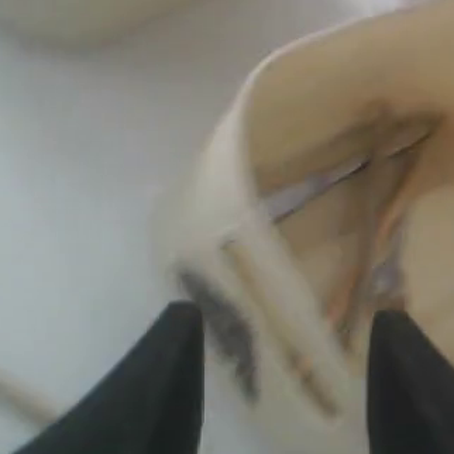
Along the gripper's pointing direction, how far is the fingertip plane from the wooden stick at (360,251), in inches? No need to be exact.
Roughly 10 in.
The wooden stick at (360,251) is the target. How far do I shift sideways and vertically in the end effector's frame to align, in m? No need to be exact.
You'd move 0.04 m right and 0.09 m down.
